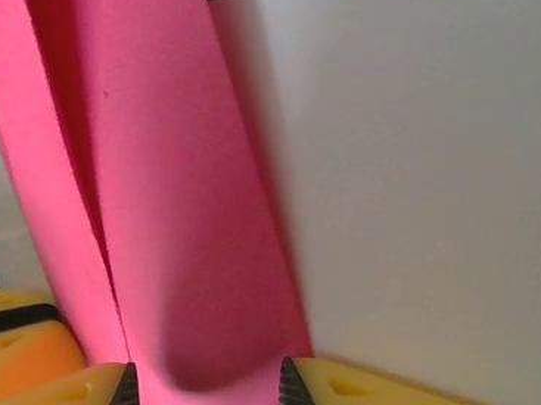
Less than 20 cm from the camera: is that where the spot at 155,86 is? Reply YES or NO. YES
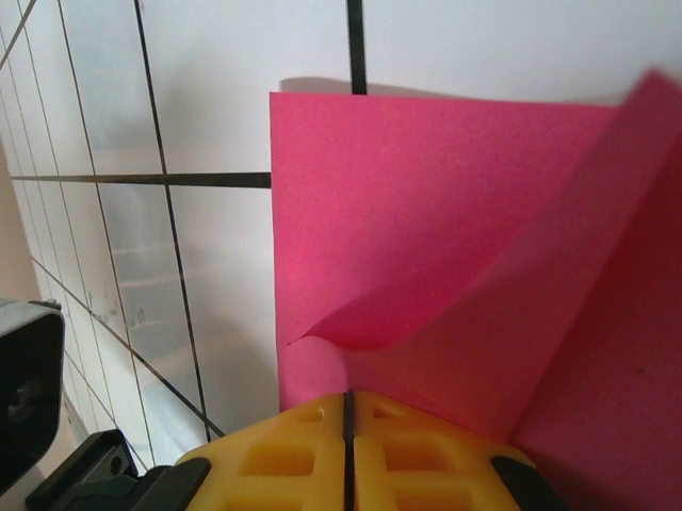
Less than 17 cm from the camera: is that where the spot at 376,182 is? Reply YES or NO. YES
